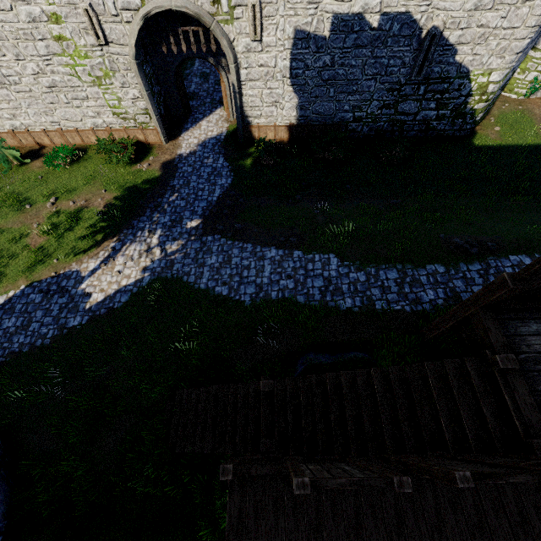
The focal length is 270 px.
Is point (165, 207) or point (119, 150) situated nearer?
point (165, 207)

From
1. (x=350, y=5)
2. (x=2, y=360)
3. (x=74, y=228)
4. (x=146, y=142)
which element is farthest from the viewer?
(x=146, y=142)

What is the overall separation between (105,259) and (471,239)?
52.7 ft

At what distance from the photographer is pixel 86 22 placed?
1229 centimetres

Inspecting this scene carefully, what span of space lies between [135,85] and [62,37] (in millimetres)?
3306

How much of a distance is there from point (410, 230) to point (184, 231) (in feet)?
35.0

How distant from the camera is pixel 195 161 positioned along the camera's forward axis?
54.1 ft

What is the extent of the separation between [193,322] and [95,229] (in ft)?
27.3

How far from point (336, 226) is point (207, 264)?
621 centimetres

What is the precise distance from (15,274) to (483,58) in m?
25.3

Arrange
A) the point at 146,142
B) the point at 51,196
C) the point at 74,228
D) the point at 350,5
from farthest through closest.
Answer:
the point at 146,142, the point at 51,196, the point at 74,228, the point at 350,5

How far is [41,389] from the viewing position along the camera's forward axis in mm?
10047

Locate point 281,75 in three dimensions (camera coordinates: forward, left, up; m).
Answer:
(14.34, -0.60, 10.33)

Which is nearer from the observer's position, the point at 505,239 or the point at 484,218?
the point at 505,239

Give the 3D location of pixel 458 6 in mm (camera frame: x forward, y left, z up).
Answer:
(12094, -8409, 11810)

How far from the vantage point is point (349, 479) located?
2818 mm

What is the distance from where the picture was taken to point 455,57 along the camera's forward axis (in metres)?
13.8

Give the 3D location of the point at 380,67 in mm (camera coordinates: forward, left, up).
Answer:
(14086, -5744, 10586)

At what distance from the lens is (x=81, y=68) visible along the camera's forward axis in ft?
45.9

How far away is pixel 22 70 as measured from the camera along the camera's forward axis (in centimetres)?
1401

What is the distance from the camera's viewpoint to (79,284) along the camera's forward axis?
12289 mm

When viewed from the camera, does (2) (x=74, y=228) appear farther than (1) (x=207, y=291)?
Yes

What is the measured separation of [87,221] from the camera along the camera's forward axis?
14188 mm
